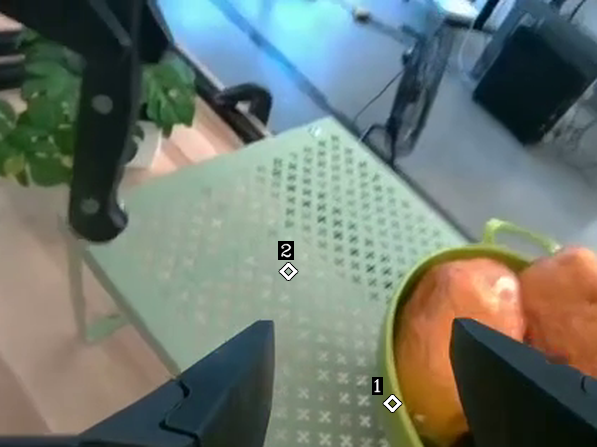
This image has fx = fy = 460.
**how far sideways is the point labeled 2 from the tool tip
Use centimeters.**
left by 3.5 cm

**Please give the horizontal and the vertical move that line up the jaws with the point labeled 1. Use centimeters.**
right by 1.4 cm, then down by 6.0 cm

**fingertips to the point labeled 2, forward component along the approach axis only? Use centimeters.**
16.6 cm

